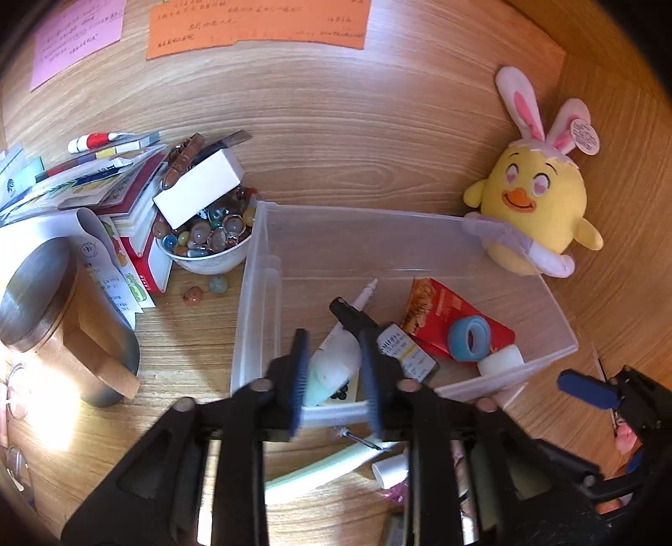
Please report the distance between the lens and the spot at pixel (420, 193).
The distance between the camera and the spot at pixel (420, 193) comes out to 33.1 centimeters.
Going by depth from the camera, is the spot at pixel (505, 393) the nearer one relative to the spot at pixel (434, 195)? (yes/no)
yes
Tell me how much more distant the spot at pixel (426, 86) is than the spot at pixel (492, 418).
With the spot at pixel (492, 418) set to zero depth, the spot at pixel (426, 86) sits at 16.4 centimeters.
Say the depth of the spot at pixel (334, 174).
The distance between the camera and the spot at pixel (334, 174) comes out to 28.3 centimeters.
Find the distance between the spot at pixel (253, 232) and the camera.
Relative to the camera, the spot at pixel (253, 232) sits at a depth of 17.4 centimeters.
